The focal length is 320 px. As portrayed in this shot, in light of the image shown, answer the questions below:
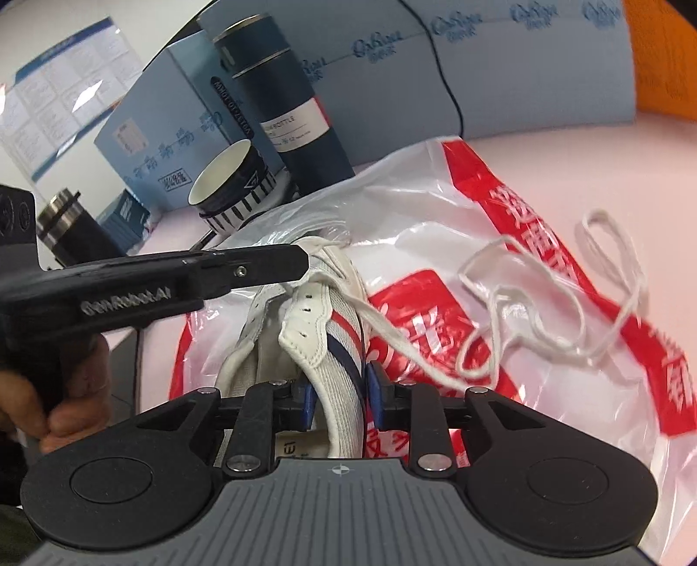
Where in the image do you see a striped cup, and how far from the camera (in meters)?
(235,187), 0.357 meters

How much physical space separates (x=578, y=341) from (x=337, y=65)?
0.35 metres

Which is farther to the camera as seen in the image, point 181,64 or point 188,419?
point 181,64

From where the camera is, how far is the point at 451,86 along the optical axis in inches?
11.38

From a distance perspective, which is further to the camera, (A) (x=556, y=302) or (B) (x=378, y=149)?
(B) (x=378, y=149)

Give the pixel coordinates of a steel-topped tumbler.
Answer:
(64, 226)

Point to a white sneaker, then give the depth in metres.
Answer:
(313, 322), 0.131 metres

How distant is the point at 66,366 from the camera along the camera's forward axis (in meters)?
0.11

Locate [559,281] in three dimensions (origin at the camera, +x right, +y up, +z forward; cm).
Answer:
(13.1, 0.5, 16.0)

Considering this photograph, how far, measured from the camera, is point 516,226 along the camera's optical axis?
0.21 meters

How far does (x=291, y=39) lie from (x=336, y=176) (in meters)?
0.17

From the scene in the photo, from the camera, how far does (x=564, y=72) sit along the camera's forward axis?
0.750 ft

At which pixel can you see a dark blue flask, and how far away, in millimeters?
[296,113], 283 millimeters

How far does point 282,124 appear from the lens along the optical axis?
0.29 metres

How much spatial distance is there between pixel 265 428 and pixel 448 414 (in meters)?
0.05

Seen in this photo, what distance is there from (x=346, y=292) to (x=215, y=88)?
0.41 m

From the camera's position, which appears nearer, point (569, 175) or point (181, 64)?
point (569, 175)

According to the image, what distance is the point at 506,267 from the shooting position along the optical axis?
0.641 ft

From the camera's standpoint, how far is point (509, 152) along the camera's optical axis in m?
0.29

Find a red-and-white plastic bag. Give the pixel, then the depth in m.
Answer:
[436,217], 0.254 m

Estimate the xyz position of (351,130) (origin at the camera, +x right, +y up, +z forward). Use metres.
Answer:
(0.016, 0.196, 0.365)

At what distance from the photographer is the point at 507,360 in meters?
0.17
